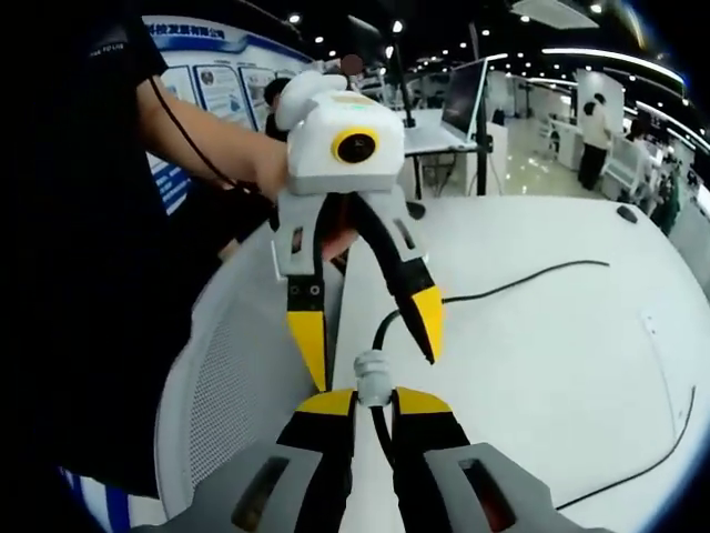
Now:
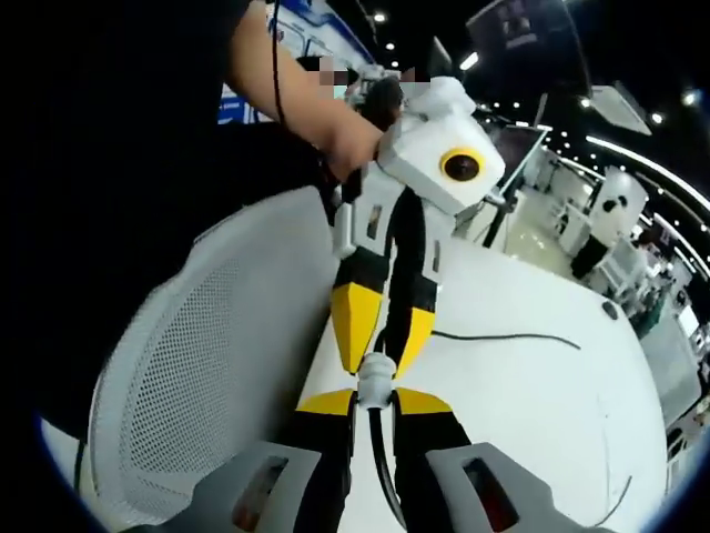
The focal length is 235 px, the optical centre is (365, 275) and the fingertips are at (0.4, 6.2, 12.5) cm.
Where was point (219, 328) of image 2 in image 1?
[242, 367]
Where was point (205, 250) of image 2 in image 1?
[205, 311]
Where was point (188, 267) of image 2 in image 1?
[195, 332]
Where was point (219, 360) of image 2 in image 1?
[250, 394]
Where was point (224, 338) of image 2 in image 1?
[250, 372]
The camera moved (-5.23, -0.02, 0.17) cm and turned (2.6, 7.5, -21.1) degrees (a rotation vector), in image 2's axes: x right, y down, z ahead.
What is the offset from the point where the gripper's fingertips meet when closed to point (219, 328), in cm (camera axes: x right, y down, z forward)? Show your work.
Same point in image 1: (242, 367)
Lens distortion: too large to triangulate
Depth by eye ≈ 19.6 cm
Right of the camera ≈ -14.5 cm
Down from the camera ≈ 5.2 cm
From the fingertips = (right, down, depth) - fingertips = (-14.5, 5.2, 19.6) - (0.4, 6.2, 12.5) = (-14.9, -1.0, 7.1) cm
Would closing now pinch that exact spot? no
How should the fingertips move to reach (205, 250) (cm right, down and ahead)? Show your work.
Same point in image 1: (205, 311)
Lens distortion: too large to triangulate
Depth by eye ≈ 19.2 cm
Right of the camera ≈ -15.7 cm
Down from the camera ≈ -2.5 cm
From the fingertips = (right, down, depth) - fingertips = (-15.7, -2.5, 19.2) - (0.4, 6.2, 12.5) = (-16.1, -8.7, 6.7) cm
Would closing now pinch that exact spot? no
